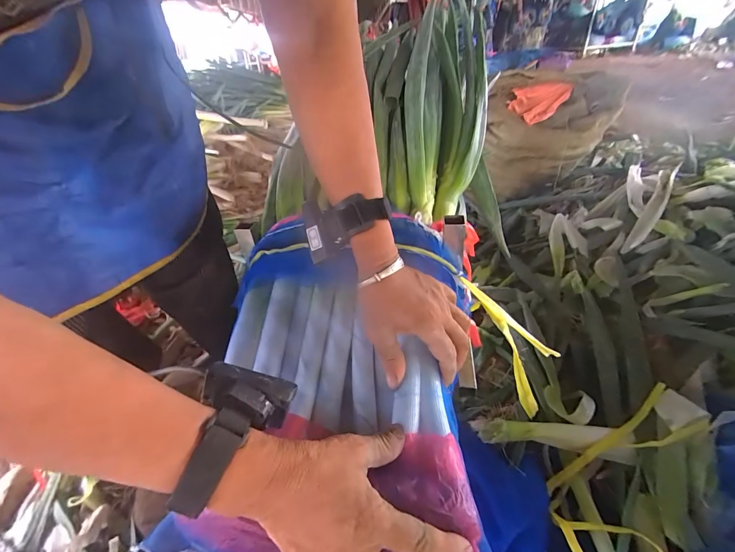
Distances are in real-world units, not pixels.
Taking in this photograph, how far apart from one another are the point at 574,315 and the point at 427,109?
21.32 inches

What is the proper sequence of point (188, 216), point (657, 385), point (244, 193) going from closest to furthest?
point (188, 216) < point (657, 385) < point (244, 193)

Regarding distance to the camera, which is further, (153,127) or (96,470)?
(153,127)

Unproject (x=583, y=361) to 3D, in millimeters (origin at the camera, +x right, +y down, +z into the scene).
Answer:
(423, 168, 649)

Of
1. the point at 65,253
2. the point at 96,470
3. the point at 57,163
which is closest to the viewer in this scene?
the point at 96,470

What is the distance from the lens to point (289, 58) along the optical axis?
296 mm

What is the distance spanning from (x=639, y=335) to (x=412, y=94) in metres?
0.616

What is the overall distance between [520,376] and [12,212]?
0.595 m

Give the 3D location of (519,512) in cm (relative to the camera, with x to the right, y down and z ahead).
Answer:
(19.7, 30.7, 43.1)

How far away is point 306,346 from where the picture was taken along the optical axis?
0.361 metres

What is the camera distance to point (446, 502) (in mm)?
254

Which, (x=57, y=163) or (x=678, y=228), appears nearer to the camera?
(x=57, y=163)

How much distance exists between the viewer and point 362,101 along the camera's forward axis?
1.015 ft

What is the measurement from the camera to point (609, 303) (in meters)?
0.735

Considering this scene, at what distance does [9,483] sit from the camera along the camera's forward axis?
575 millimetres

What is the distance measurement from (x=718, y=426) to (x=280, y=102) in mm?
2344

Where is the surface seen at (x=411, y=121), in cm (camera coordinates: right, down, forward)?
(6.2, -21.7, 46.7)

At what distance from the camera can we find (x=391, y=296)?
1.042 feet

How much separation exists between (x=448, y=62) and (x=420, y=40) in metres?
0.061

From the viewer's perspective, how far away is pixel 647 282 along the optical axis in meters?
0.757

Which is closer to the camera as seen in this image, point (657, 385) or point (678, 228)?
point (657, 385)

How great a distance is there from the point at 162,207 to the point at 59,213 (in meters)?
0.099

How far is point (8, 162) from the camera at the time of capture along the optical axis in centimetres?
30.9
